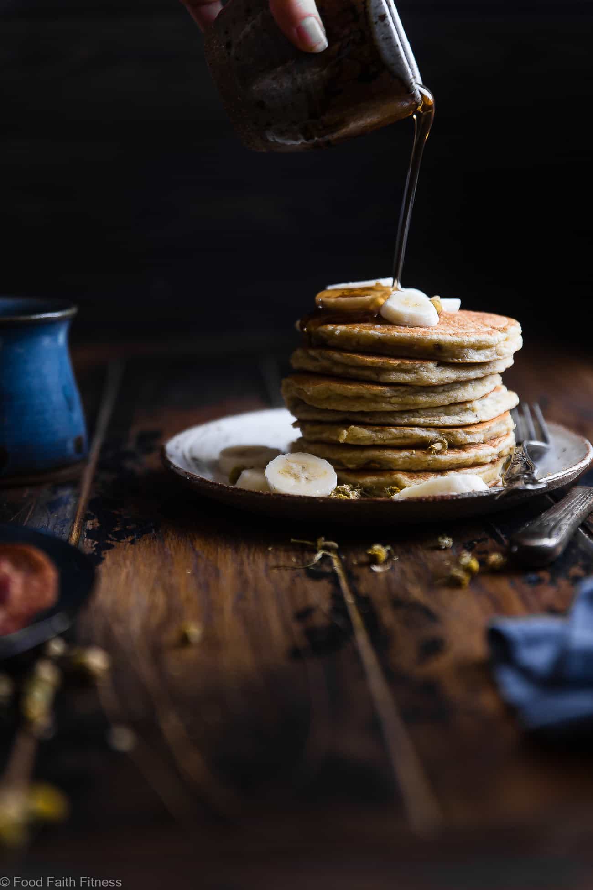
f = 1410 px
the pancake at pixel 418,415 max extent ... 105 mm.
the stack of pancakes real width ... 110 mm.
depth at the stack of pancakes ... 648 mm.
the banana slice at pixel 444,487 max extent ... 40 mm.
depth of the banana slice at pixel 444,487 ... 620 mm.
